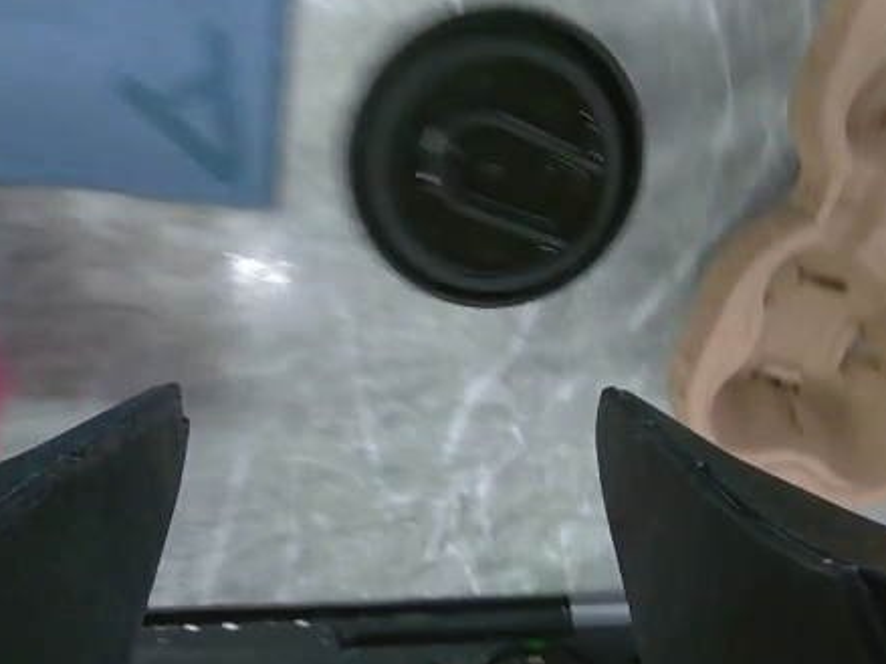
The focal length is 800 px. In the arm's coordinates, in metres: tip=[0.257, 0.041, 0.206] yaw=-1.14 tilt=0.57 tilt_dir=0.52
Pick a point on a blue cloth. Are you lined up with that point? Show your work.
Blue cloth: pixel (101, 51)
Going straight down, the gripper lands at: (417, 279)
Error right in the image ≈ -0.130 m
Error up in the image ≈ 0.066 m
Image right, in the arm's axes = (cos(yaw), sin(yaw)) = (cos(-1.14), sin(-1.14)) = (0.418, -0.909)
Image up, in the arm's axes = (-sin(yaw), cos(yaw)) = (0.909, 0.418)
Move = error right · image right + error up · image up = -0.130 · (0.418, -0.909) + 0.066 · (0.909, 0.418) = (0.006, 0.146) m
New position = tip + move = (0.257, 0.041) + (0.006, 0.146) = (0.263, 0.187) m
Distance to move = √(0.006² + 0.146²) = 0.146 m
Lined up (within 0.02 m)? 0.146 ≥ 0.02, so no
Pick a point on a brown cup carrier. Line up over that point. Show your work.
Brown cup carrier: pixel (846, 346)
Going straight down, the gripper lands at: (417, 279)
Error right in the image ≈ 0.168 m
Error up in the image ≈ -0.049 m
Image right, in the arm's axes = (cos(yaw), sin(yaw)) = (cos(-1.14), sin(-1.14)) = (0.418, -0.909)
Image up, in the arm's axes = (-sin(yaw), cos(yaw)) = (0.909, 0.418)
Move = error right · image right + error up · image up = 0.168 · (0.418, -0.909) + (-0.049) · (0.909, 0.418) = (0.026, -0.173) m
New position = tip + move = (0.257, 0.041) + (0.026, -0.173) = (0.283, -0.132) m
Distance to move = √(0.026² + (-0.173)²) = 0.175 m
Lined up already (within 0.02 m)? 0.175 ≥ 0.02, so no
